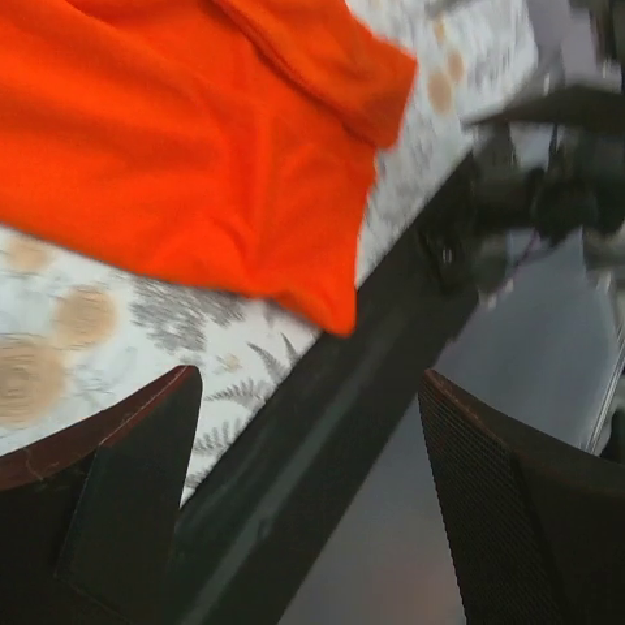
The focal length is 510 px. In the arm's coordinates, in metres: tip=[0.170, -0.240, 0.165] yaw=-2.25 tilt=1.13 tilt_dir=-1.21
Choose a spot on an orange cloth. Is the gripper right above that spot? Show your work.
Orange cloth: at (188, 142)
Spot straight below the gripper: (93, 355)
Error right in the picture ≈ 0.047 m
Error up in the picture ≈ 0.114 m
Picture right, in the arm's axes = (cos(yaw), sin(yaw)) = (cos(-2.25), sin(-2.25)) = (-0.628, -0.778)
Picture up, in the arm's axes = (-sin(yaw), cos(yaw)) = (0.778, -0.628)
Move = error right * picture right + error up * picture up = 0.047 * (-0.628, -0.778) + 0.114 * (0.778, -0.628) = (0.059, -0.108) m
Goal = tip + move = (0.170, -0.240) + (0.059, -0.108) = (0.229, -0.348) m
Distance to move = sqrt(0.059^2 + (-0.108)^2) = 0.123 m
Lined up (within 0.02 m)? 0.123 >= 0.02, so no
